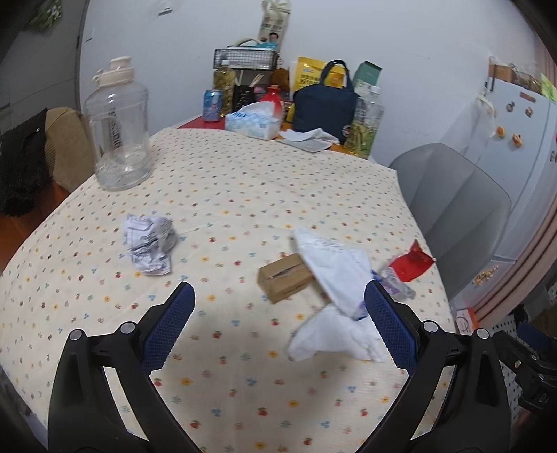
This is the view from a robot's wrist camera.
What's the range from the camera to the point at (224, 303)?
Around 19.4 cm.

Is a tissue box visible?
Yes.

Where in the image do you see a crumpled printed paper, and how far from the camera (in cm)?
(149, 244), 19.0 cm

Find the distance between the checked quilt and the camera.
There isn't a checked quilt in this view.

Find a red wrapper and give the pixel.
(411, 263)

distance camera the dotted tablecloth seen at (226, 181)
Around 36.4 cm.

